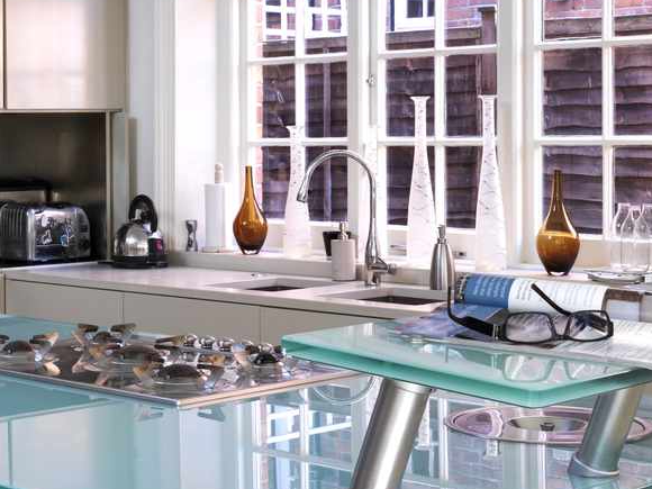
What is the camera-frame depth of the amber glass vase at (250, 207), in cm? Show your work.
Edges: (244, 170), (264, 246)
Physical size across the view ≈ 26.6 cm
Apparent size = sqrt((264 - 244)^2 + (246 - 170)^2) = 79 px
Focal length ≈ 1540 px
Distance from the camera = focal length * physical size / apparent size = 1540 * 26.6 / 79 = 518.5 cm
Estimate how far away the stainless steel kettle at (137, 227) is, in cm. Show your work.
Edges: (140, 194), (139, 267)
Physical size across the view ≈ 26.3 cm
Apparent size = sqrt((140 - 139)^2 + (267 - 194)^2) = 73 px
Distance from the camera = focal length * physical size / apparent size = 1540 * 26.3 / 73 = 554.8 cm
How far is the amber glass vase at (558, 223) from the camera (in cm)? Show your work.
Edges: (558, 169), (558, 275)
Physical size across the view ≈ 28.9 cm
Apparent size = 275 - 169 = 106 px
Distance from the camera = focal length * physical size / apparent size = 1540 * 28.9 / 106 = 419.9 cm
